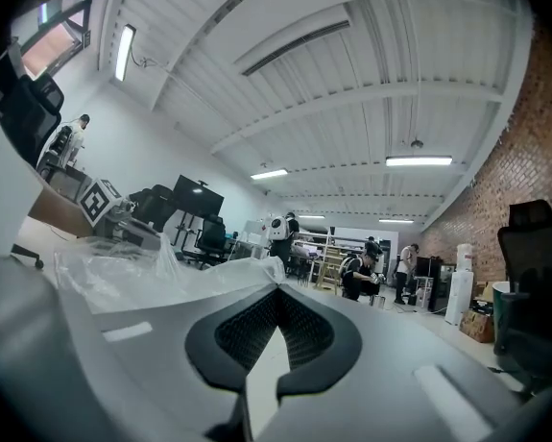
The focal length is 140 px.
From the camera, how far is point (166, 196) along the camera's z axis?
1608mm

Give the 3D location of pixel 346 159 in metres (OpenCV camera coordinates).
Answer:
(1.547, -1.348, 2.858)

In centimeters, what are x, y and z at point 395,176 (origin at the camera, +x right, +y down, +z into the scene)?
(280.7, -104.4, 273.8)

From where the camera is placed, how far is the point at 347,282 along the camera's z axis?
7.993ft

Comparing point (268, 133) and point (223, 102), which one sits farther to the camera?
point (268, 133)

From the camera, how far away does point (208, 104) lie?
2.167 meters

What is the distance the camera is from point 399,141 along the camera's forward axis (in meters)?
1.875

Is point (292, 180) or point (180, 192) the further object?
point (292, 180)

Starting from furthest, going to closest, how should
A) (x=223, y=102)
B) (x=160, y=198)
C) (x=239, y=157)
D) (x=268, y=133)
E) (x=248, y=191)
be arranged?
(x=248, y=191) → (x=239, y=157) → (x=268, y=133) → (x=223, y=102) → (x=160, y=198)

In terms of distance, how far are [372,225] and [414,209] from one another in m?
1.597

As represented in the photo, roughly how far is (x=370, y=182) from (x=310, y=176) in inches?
62.96

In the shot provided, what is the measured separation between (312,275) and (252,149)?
4.367m

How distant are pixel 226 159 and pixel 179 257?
2968 mm

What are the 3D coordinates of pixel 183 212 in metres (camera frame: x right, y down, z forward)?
(-2.161, -0.182, 3.081)

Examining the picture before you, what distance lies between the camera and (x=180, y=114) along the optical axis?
2483mm

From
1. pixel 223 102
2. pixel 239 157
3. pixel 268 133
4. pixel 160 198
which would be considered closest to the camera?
pixel 160 198

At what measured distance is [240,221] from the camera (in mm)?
4620

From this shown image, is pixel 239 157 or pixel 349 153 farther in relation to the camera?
pixel 239 157

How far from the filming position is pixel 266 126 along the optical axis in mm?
2347

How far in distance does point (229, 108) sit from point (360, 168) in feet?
9.774

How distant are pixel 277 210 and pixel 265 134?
3428 mm

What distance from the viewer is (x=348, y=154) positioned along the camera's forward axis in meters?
2.664

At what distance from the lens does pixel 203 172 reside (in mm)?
3532
